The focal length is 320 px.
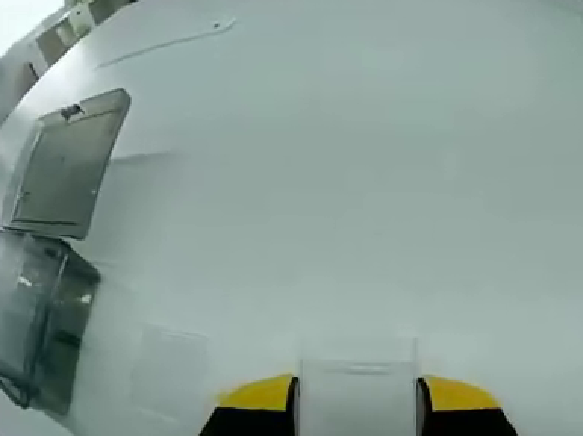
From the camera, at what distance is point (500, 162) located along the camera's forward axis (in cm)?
19.7

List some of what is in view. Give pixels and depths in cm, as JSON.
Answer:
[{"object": "translucent divider", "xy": [356, 391], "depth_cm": 13.8}]

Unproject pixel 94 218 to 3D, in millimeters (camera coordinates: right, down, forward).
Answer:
(-178, -2, 247)

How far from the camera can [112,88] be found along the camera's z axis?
15.90 inches

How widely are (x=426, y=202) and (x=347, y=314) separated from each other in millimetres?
88

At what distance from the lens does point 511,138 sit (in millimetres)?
209

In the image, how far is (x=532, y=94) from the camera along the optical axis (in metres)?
0.24

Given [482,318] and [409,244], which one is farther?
[409,244]

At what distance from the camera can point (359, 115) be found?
248 mm

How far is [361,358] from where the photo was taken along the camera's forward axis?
147 millimetres

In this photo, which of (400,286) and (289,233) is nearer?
(400,286)

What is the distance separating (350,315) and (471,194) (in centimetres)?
11.4

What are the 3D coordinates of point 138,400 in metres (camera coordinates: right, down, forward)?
(-0.098, 0.106, 0.154)

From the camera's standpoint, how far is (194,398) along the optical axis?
15.0 cm

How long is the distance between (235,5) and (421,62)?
41.7 centimetres

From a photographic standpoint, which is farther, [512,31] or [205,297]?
[512,31]

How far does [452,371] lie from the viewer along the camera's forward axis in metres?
0.13

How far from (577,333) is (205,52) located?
19.31 inches
